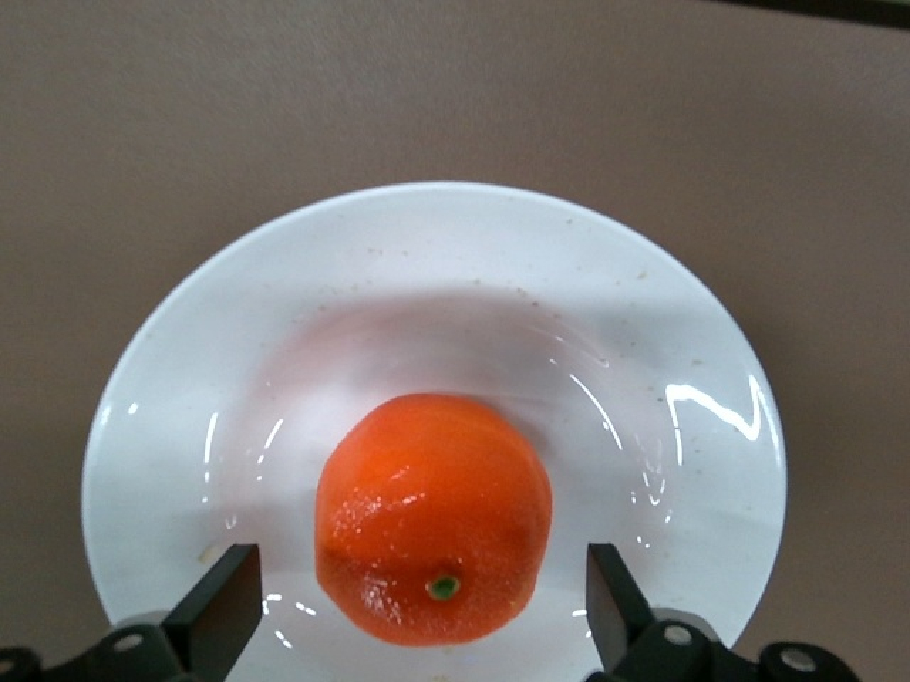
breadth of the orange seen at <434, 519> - 7 cm.
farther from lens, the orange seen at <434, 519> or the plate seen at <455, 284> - The plate.
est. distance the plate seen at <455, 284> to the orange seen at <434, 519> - 7 cm.
